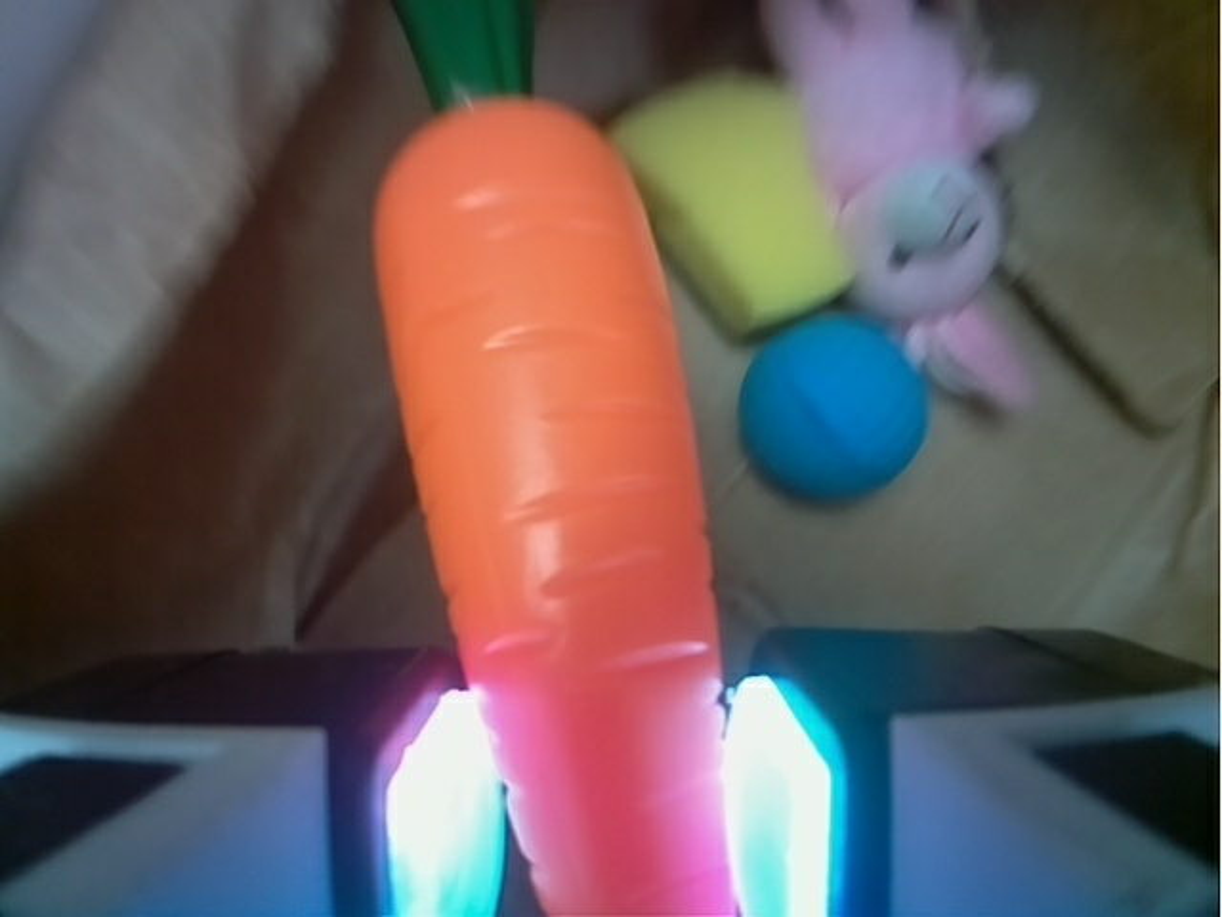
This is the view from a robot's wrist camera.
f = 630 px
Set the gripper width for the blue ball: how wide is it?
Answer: 0.039 meters
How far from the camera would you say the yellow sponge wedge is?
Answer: 0.135 meters
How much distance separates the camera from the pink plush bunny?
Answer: 0.127 meters
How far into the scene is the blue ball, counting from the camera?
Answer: 0.128 meters
